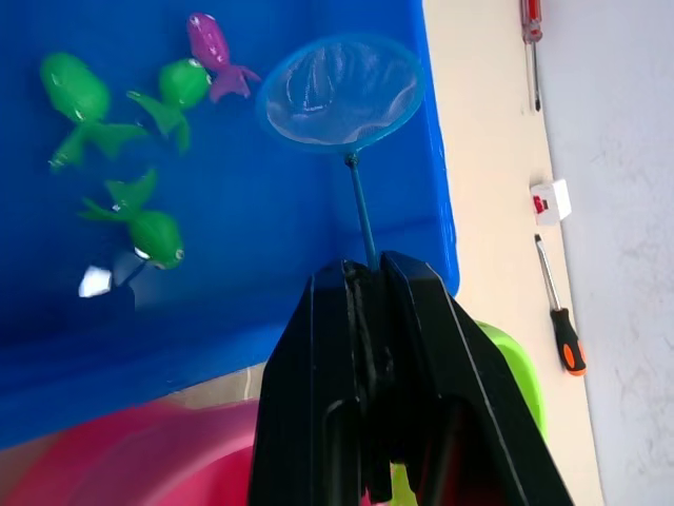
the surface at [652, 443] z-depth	52.4 centimeters
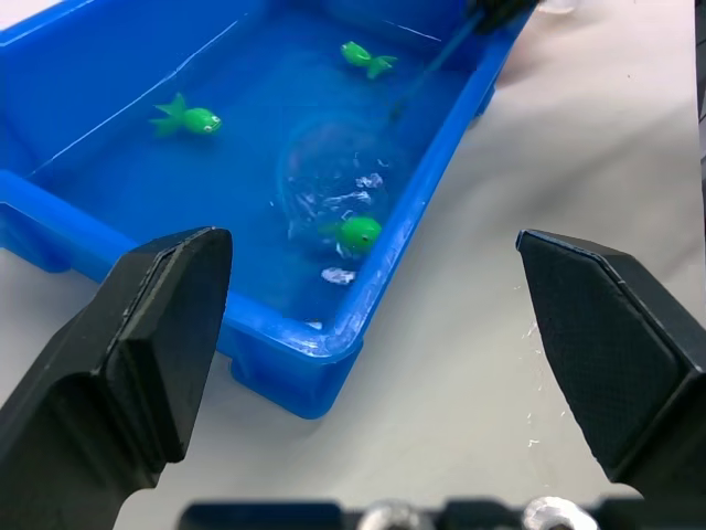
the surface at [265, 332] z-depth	13.7 centimeters
